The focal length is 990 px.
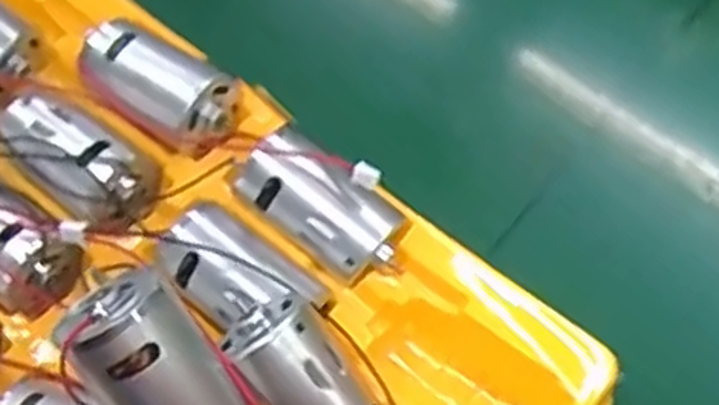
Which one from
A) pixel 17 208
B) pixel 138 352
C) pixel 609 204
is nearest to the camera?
pixel 138 352

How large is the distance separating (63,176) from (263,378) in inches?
4.49

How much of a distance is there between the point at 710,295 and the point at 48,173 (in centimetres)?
30.4

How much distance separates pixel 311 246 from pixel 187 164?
0.204 ft

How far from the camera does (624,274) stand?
1.513 feet

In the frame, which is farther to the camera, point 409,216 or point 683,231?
point 683,231

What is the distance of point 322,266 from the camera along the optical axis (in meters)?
0.361

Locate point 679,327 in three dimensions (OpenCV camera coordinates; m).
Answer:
(0.152, 0.060, 0.472)

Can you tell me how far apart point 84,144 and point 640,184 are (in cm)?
24.1

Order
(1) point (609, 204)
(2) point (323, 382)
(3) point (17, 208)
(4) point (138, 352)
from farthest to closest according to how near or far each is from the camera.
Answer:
(1) point (609, 204) > (3) point (17, 208) > (2) point (323, 382) > (4) point (138, 352)

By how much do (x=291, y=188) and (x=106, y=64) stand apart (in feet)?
0.304

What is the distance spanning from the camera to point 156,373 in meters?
0.272

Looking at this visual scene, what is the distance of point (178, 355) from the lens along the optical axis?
0.899 ft

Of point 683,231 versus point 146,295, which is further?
point 683,231

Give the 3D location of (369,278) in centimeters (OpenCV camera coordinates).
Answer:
(0.4, 2.8, 36.2)

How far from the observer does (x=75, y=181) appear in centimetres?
35.4

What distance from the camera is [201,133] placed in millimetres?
377

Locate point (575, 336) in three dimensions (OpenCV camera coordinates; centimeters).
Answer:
(7.5, 4.7, 34.3)

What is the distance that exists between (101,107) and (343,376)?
145 mm

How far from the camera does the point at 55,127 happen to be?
14.54 inches

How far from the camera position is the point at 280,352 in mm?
297

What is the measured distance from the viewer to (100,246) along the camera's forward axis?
12.91 inches

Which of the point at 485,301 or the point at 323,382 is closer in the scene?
the point at 323,382
